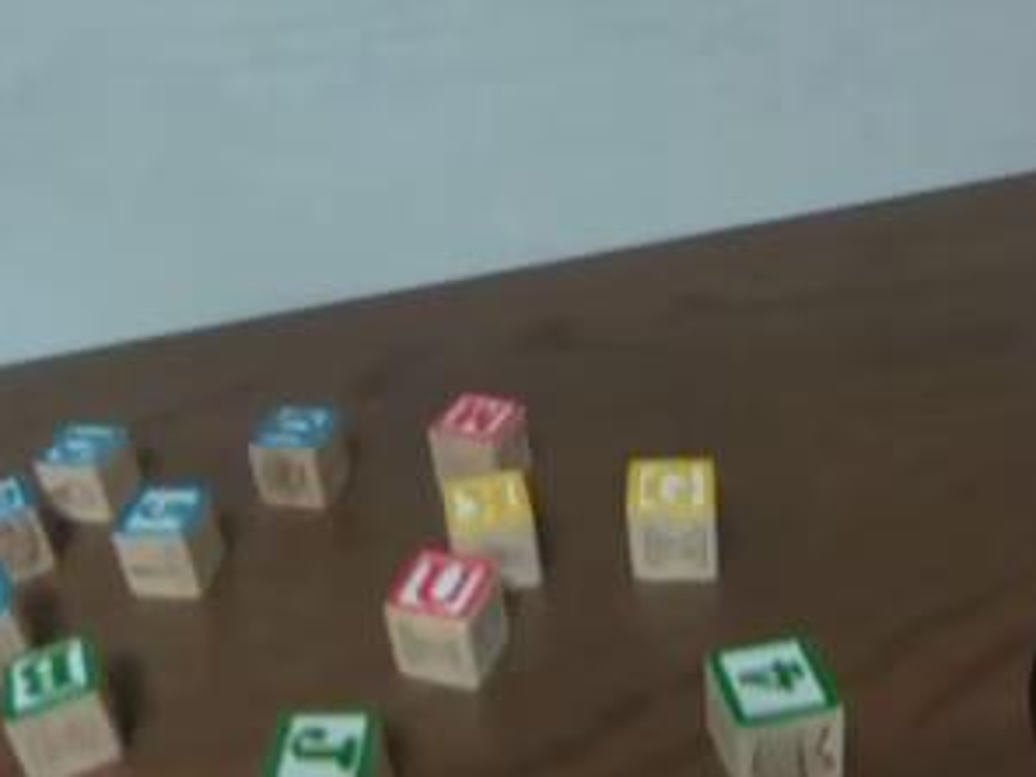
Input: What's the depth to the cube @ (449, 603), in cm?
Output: Approximately 36.9cm
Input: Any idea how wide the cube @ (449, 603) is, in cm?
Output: Approximately 4.1cm
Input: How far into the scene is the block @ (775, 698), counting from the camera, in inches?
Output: Approximately 12.4in
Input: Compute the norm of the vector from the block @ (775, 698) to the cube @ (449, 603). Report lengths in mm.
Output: Approximately 105mm
